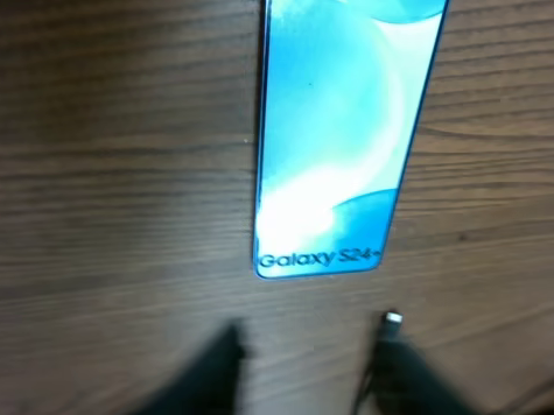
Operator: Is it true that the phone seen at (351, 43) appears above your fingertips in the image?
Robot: Yes.
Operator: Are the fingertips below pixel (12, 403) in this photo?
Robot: No.
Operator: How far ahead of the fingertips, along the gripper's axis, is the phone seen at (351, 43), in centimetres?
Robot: Roughly 9.7 cm ahead of the tips.
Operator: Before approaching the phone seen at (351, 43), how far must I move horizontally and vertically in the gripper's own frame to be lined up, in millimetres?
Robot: Shift 16 mm right and 64 mm up.
